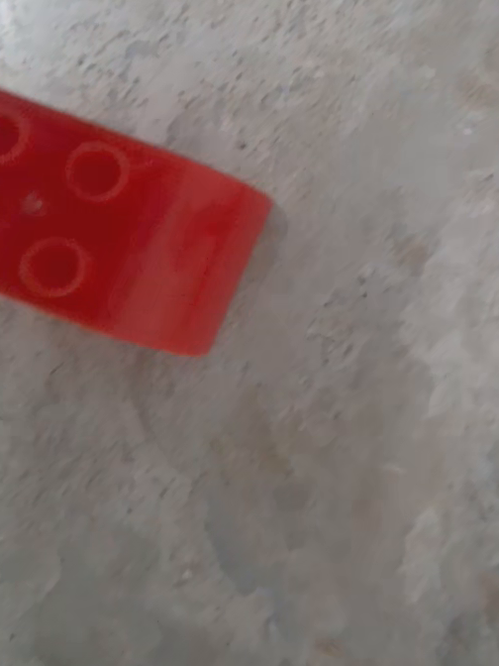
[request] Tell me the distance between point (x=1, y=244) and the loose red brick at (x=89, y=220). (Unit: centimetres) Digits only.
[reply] 1.4
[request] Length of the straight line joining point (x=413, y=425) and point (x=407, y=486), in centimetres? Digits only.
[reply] 1.1
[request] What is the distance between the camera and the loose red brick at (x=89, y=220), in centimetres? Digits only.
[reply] 10.9
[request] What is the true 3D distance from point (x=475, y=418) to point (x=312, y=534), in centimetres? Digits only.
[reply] 3.6
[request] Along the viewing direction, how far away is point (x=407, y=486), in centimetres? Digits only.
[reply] 12.9
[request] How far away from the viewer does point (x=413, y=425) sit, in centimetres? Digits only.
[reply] 12.8
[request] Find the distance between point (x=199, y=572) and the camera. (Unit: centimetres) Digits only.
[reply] 13.4
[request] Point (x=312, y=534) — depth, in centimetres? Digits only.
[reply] 13.2
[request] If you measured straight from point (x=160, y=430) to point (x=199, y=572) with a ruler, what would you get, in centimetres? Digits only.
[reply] 2.7
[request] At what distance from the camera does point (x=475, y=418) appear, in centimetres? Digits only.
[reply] 12.7
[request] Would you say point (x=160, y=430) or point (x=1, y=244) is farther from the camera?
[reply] point (x=160, y=430)
